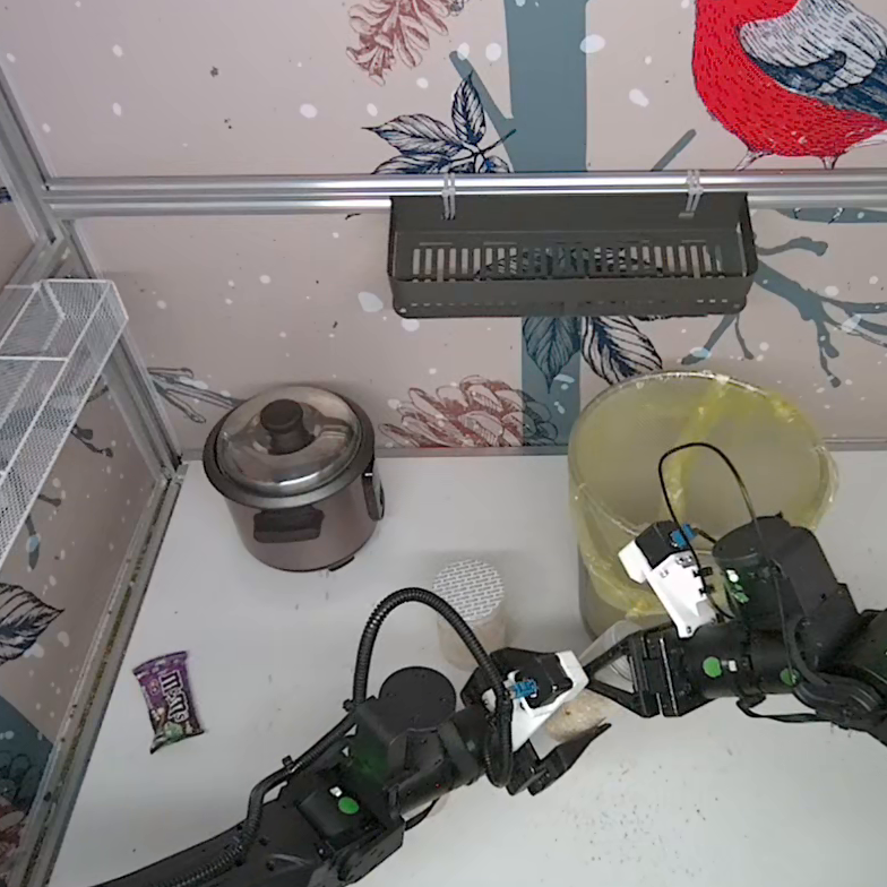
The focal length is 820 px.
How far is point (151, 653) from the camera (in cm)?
103.2
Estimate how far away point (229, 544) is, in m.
1.136
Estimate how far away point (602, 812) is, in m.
0.890
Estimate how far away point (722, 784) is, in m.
0.912
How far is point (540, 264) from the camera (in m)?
1.076
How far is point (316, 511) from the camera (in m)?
0.985
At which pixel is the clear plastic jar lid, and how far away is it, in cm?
(784, 798), 89.9 cm
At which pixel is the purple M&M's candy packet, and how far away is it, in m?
(165, 681), 0.977 m
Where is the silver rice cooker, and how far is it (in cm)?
(293, 465), 98.2 cm
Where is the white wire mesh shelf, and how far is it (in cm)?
(65, 323), 95.1 cm
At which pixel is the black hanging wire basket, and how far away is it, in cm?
(451, 258), 95.6 cm
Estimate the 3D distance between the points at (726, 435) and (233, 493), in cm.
58.4
